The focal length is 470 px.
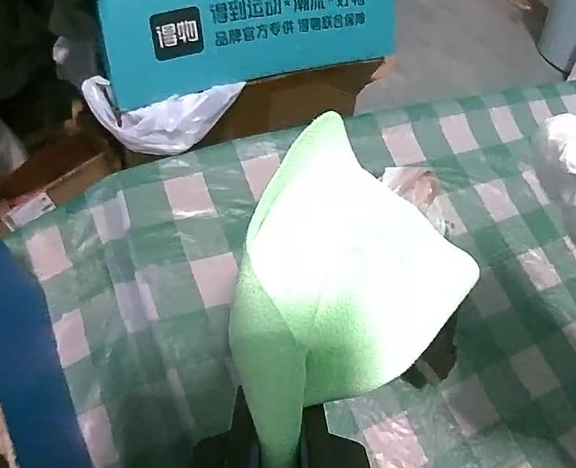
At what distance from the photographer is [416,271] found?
0.121 m

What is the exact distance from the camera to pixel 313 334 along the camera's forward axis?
10.4 centimetres

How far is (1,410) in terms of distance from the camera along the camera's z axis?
0.138 meters

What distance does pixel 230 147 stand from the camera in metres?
0.351

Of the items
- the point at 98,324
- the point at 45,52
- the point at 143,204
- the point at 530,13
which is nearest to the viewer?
the point at 98,324

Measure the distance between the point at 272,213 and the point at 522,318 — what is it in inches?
10.48

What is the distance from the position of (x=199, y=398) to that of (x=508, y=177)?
315 millimetres

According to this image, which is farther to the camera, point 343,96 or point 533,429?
point 343,96

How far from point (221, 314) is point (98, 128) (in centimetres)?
54.3

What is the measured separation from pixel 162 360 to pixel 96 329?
5.3 cm

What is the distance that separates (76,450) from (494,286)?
0.300m

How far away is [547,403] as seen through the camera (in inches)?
10.53

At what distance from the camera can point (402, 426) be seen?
0.255 meters

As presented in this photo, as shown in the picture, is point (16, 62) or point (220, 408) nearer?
point (220, 408)

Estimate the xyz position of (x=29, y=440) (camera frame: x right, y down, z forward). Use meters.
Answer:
(-0.103, 0.080, 0.151)

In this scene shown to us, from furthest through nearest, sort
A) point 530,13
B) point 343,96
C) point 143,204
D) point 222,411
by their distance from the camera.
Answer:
point 530,13
point 343,96
point 143,204
point 222,411

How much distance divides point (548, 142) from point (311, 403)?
0.133m

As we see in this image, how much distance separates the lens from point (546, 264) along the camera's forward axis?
337 millimetres

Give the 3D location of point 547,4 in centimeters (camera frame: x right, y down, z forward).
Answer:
(95.5, -87.0, 137.7)

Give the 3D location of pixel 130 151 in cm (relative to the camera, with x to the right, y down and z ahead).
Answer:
(-18.3, -9.9, 51.6)

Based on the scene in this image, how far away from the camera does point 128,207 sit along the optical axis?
312 mm

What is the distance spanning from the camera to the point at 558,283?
12.90 inches

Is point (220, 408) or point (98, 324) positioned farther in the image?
point (98, 324)
